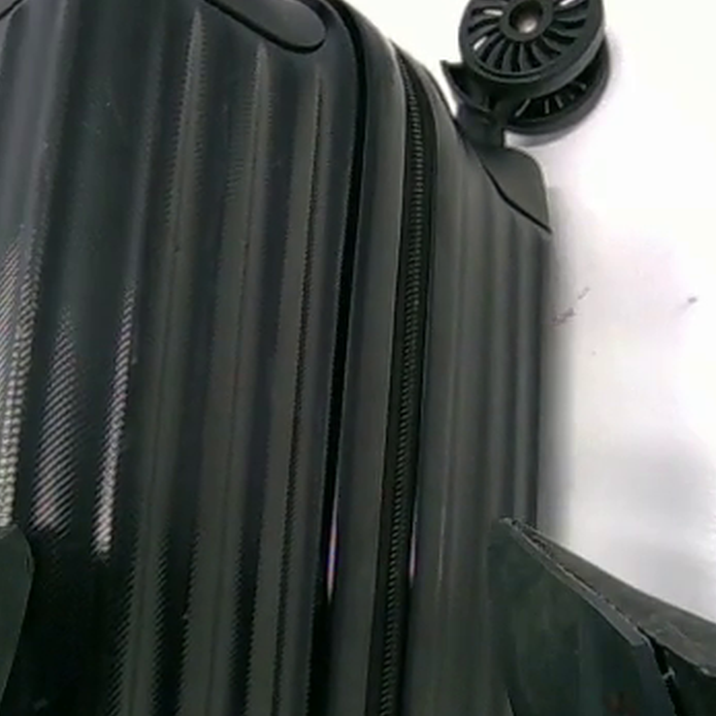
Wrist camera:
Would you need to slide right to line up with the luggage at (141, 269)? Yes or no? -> no
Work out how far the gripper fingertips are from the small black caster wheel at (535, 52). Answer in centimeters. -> about 25.1 cm
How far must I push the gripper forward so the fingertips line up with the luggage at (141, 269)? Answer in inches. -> about 1.6 in
